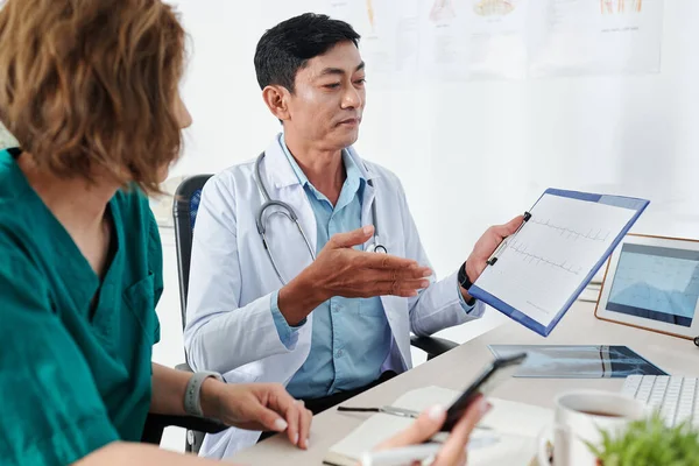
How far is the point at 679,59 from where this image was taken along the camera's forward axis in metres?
1.71

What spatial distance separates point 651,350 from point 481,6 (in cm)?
107

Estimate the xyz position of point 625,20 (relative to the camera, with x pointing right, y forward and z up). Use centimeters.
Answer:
(70, 175, 54)

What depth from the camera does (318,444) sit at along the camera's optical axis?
94 cm

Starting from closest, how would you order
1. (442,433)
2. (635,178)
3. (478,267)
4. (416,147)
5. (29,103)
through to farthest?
(442,433), (29,103), (478,267), (635,178), (416,147)

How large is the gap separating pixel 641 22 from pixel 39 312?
62.7 inches

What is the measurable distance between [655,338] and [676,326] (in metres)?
0.05

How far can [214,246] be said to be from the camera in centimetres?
154

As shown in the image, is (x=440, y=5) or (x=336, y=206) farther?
(x=440, y=5)

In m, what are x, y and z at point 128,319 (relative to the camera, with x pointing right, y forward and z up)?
(-0.33, 1.03, -0.13)

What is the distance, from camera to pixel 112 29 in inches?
31.7

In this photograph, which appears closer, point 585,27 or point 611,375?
point 611,375

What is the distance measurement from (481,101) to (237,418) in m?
1.28

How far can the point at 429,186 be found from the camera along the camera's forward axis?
2.10 m

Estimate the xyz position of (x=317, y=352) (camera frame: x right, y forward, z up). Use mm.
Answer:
(-73, 1566, -272)

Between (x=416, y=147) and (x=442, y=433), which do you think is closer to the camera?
(x=442, y=433)

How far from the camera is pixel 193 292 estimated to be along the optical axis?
1506 millimetres

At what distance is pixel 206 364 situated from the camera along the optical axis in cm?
145

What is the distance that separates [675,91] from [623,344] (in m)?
0.71

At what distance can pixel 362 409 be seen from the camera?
3.41 feet

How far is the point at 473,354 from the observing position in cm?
135

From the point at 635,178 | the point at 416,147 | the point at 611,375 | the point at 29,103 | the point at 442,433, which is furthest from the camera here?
the point at 416,147

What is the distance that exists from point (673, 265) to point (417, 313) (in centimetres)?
60
